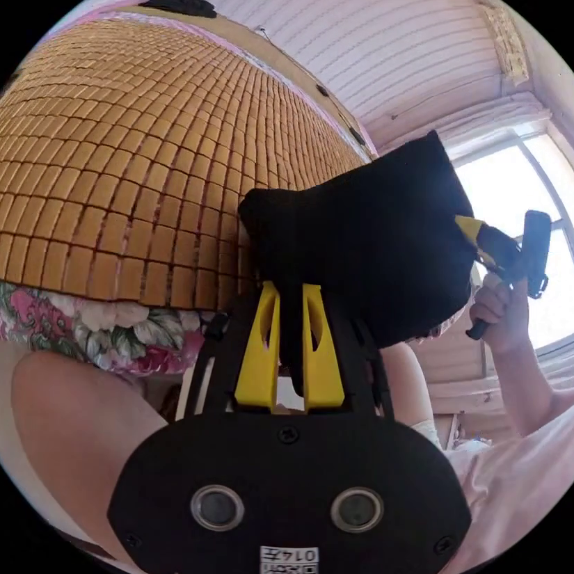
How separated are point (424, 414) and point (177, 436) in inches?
18.54

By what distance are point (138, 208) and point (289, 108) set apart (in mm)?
568

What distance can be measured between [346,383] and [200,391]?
0.180ft

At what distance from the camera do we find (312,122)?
1.687 feet

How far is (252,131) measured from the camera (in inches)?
11.39

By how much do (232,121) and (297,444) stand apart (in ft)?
1.319

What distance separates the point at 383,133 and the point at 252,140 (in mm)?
2059

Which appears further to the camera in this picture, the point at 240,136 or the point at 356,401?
the point at 240,136

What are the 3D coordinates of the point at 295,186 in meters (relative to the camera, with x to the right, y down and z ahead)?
(0.014, -0.192, 0.347)

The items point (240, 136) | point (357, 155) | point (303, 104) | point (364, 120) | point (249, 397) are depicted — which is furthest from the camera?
point (364, 120)

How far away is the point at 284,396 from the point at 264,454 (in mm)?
965

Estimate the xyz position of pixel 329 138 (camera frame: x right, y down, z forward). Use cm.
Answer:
(14.9, -54.3, 57.9)

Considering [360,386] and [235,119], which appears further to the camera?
[235,119]

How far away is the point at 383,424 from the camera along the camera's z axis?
0.047m

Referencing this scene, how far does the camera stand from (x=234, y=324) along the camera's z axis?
0.088 metres

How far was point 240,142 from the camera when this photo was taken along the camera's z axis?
10.12 inches

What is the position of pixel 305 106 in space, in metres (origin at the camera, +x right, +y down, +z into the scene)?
(0.061, -0.674, 0.538)

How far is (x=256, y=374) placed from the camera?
0.225ft

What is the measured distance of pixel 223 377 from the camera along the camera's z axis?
0.067m

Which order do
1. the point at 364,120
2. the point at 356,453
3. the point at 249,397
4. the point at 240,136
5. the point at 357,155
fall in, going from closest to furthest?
the point at 356,453 < the point at 249,397 < the point at 240,136 < the point at 357,155 < the point at 364,120

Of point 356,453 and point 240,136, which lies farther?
point 240,136

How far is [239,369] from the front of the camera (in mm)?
70

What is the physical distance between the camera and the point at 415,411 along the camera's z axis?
1.007 ft
